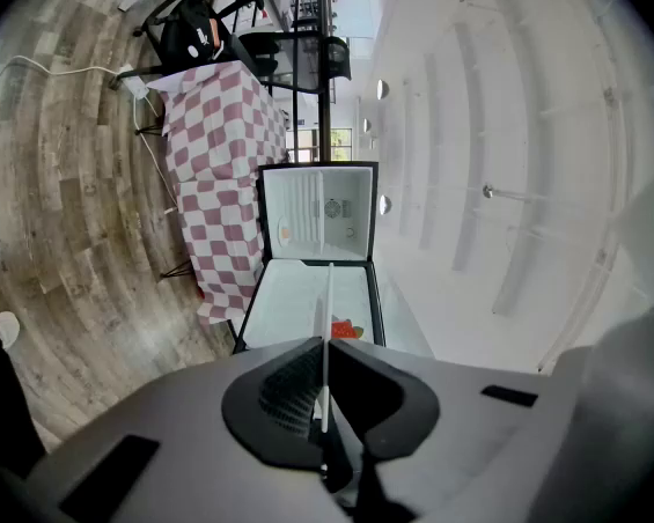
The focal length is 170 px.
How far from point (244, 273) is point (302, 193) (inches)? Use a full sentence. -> From point (302, 193) to point (244, 273) it is 18.3 in.
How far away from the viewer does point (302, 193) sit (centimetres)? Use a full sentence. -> The distance between the lens and point (302, 193) is 81.8 cm.
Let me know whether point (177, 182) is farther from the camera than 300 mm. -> yes
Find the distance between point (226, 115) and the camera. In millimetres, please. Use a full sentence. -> The distance between the lens and point (226, 115) is 438 mm.
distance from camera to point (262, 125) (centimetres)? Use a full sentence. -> The camera is separated from point (262, 125) by 61.3 cm.
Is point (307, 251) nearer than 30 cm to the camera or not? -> no
